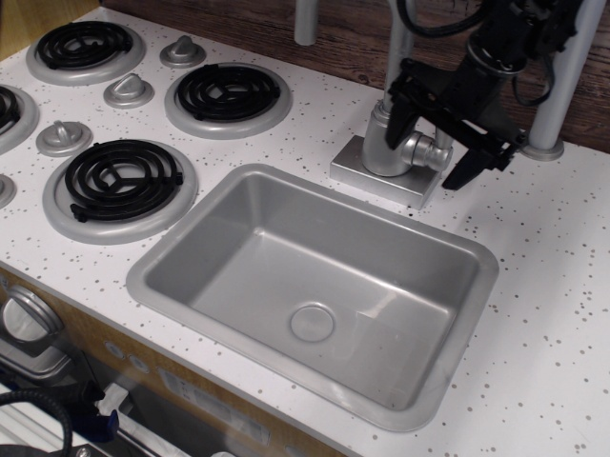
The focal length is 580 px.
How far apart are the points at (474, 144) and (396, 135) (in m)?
0.058
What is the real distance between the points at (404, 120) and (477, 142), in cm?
5.4
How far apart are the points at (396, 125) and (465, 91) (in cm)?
6.2
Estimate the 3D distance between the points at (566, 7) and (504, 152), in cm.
11.1
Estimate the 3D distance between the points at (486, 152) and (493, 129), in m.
0.017
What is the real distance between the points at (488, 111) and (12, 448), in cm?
34.2
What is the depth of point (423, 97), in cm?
41.8
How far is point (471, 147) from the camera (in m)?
0.407
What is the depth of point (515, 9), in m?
0.331
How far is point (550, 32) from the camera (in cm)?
33.1
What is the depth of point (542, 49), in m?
0.346
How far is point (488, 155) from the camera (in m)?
0.399
